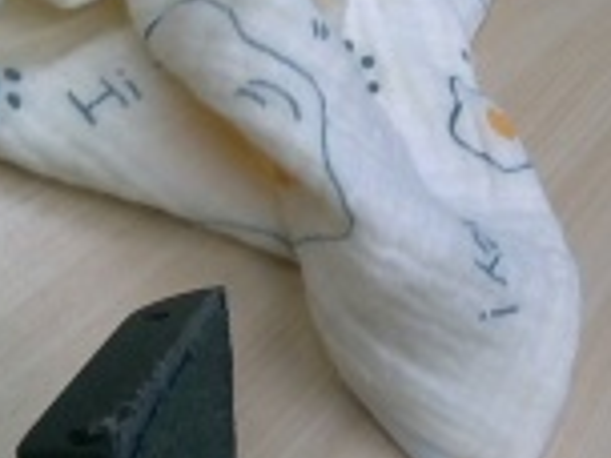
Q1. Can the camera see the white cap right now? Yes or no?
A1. No

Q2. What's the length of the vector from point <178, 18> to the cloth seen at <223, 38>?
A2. 0.012 metres

